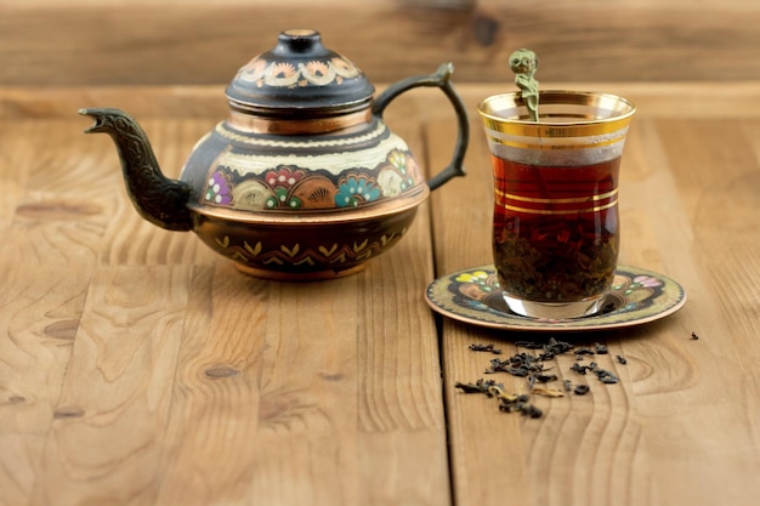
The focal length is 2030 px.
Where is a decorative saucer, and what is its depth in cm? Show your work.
Location: (495, 313)
Endpoints: (425, 299), (685, 301)
Size in the image = √((685 − 425)² + (301 − 299)²) = 260 px
True size ≈ 11.6 cm
Distance from the camera = focal length × true size ÷ size in the image = 2030 × 11.6 ÷ 260 = 90.6 cm
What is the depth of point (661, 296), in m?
0.907
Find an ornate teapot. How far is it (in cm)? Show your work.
Location: (291, 165)
Endpoints: (128, 183), (466, 143)
Size in the image = √((466 − 128)² + (183 − 143)²) = 340 px
True size ≈ 15.7 cm
Distance from the camera = focal length × true size ÷ size in the image = 2030 × 15.7 ÷ 340 = 93.7 cm
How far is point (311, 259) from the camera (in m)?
0.939
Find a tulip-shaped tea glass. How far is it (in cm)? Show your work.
Location: (556, 198)
Endpoints: (554, 317), (559, 91)
Size in the image = √((559 − 554)² + (317 − 91)²) = 226 px
True size ≈ 9.7 cm
Distance from the camera = focal length × true size ÷ size in the image = 2030 × 9.7 ÷ 226 = 87.1 cm
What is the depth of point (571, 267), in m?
0.876
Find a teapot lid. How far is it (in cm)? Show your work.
Location: (299, 79)
Endpoints: (230, 83), (366, 77)
Size in the image = √((366 − 230)² + (83 − 77)²) = 136 px
True size ≈ 6.2 cm
Distance from the camera = focal length × true size ÷ size in the image = 2030 × 6.2 ÷ 136 = 92.5 cm
